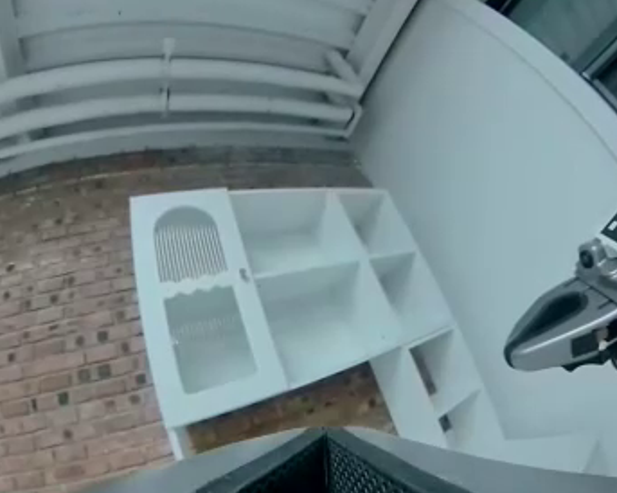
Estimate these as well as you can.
What's the distance from my viewpoint to pixel (153, 295)? Say it as you would aloud.
=> sixty-four centimetres
From the camera's point of view, is pixel (432, 315) or pixel (387, 348) farther away?
=> pixel (432, 315)
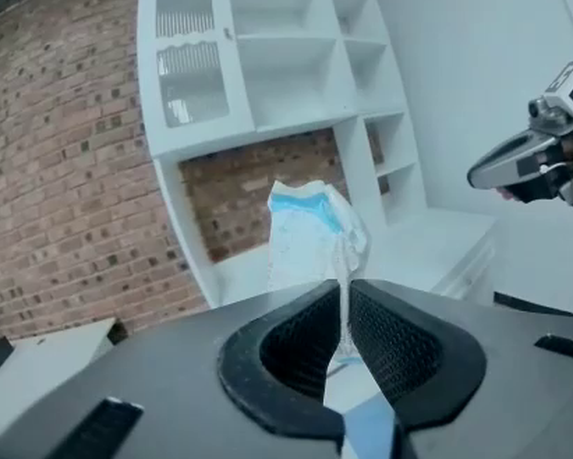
What's the distance from my viewpoint to pixel (455, 216)? Say it as you would aloud.
=> seventy-six centimetres
From the camera's point of view, is pixel (188, 41) or pixel (200, 194) farther away?
=> pixel (200, 194)
